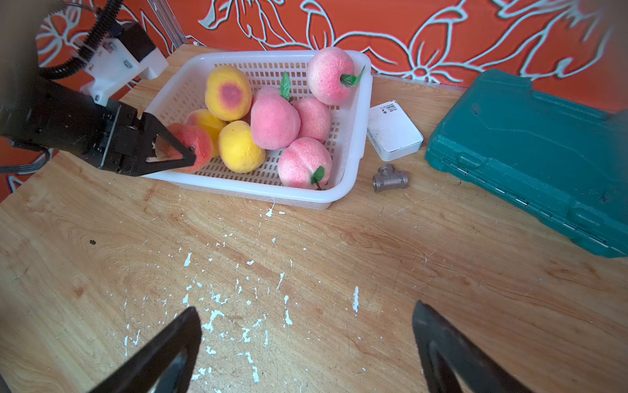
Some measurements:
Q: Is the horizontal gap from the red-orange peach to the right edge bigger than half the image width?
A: yes
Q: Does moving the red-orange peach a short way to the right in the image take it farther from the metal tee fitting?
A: no
